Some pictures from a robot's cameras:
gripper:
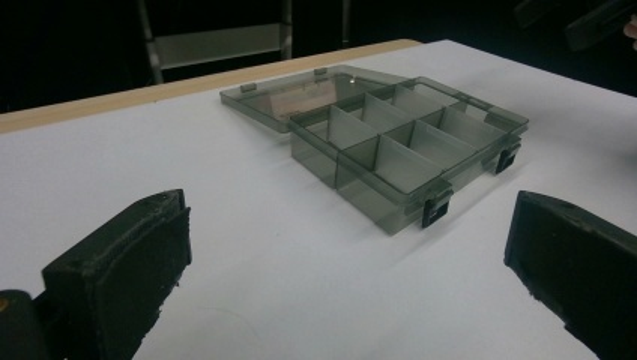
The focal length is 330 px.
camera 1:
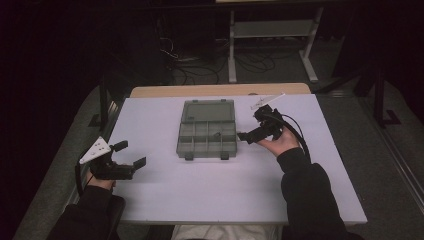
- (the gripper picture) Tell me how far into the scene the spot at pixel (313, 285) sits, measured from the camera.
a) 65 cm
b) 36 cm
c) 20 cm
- c
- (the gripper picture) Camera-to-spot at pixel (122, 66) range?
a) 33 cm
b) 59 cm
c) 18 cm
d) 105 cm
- d
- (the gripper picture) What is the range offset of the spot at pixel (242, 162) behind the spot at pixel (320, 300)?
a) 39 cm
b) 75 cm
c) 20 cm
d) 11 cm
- d
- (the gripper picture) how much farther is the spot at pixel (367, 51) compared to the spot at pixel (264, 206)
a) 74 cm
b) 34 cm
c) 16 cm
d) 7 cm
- b
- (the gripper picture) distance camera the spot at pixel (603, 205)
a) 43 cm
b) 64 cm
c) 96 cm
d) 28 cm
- d
